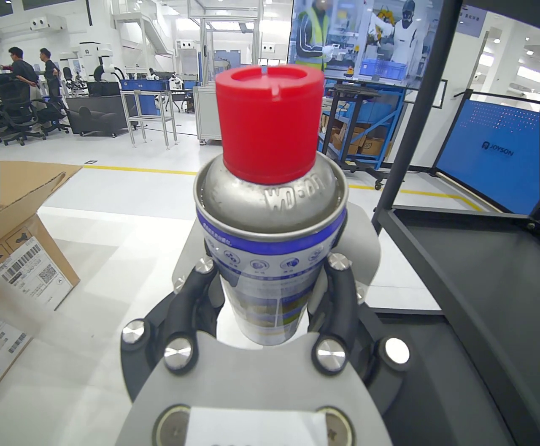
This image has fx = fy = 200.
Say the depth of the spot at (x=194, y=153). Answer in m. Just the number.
3.009
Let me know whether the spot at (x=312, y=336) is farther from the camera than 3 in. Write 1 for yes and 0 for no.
0
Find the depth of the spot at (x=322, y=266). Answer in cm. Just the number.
9.2
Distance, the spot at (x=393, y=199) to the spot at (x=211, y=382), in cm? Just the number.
40.5
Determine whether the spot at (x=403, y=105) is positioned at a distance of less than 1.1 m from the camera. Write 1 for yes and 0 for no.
0
